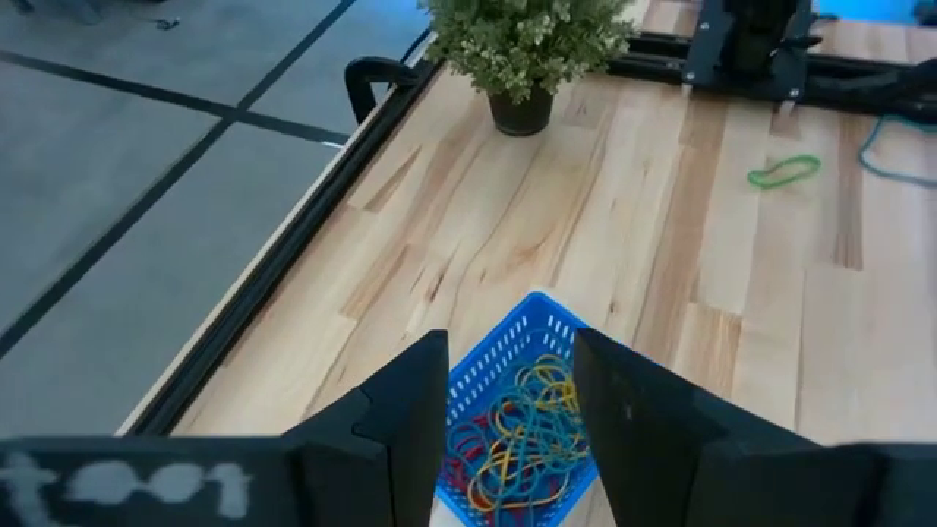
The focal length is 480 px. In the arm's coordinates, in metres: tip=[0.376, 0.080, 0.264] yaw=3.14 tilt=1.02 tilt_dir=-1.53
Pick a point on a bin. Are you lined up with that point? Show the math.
Bin: at (516, 334)
Spot straight below the gripper: below the image
Error right in the image ~ 0.008 m
Error up in the image ~ 0.136 m
Image right, in the arm's axes = (cos(yaw), sin(yaw)) = (cos(3.14), sin(3.14)) = (-1.000, 0.002)
Image up, in the arm's axes = (-sin(yaw), cos(yaw)) = (-0.002, -1.000)
Move = error right * image right + error up * image up = 0.008 * (-1.000, 0.002) + 0.136 * (-0.002, -1.000) = (-0.008, -0.136) m
New position = tip + move = (0.376, 0.080) + (-0.008, -0.136) = (0.368, -0.056) m
Length of the move = sqrt((-0.008)**2 + (-0.136)**2) = 0.136 m
Lined up (within 0.02 m)? 0.136 >= 0.02, so no
